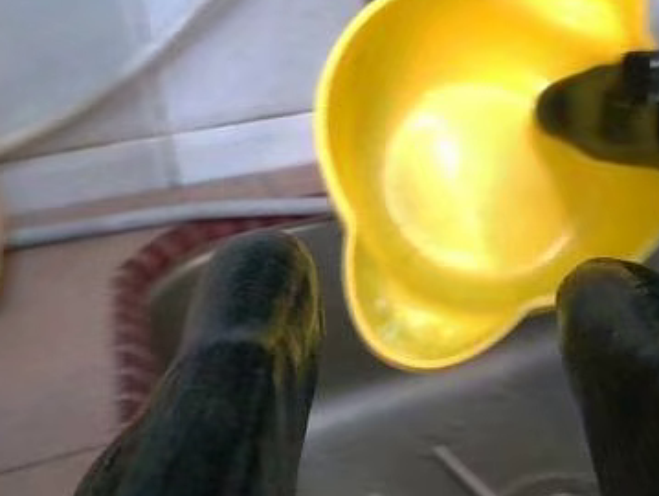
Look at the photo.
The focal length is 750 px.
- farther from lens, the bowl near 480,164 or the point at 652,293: the bowl near 480,164
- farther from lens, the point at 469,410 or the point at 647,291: the point at 469,410
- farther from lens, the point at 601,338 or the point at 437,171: the point at 437,171
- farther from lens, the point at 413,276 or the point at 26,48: the point at 26,48
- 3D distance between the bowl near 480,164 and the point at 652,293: 16.7 centimetres
